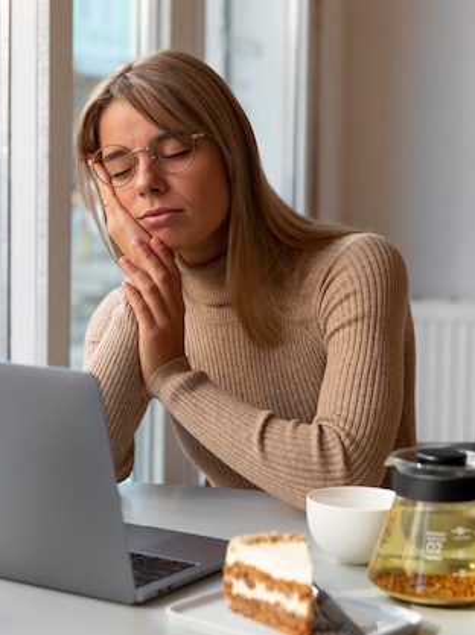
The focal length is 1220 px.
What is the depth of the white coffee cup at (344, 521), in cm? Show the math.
Opposite edges: (305, 498), (394, 498)
Real size ≈ 8.2 cm
Apparent size = 394 - 305 = 89 px
Depth = focal length × real size / apparent size = 1220 × 8.2 / 89 = 112.4 cm
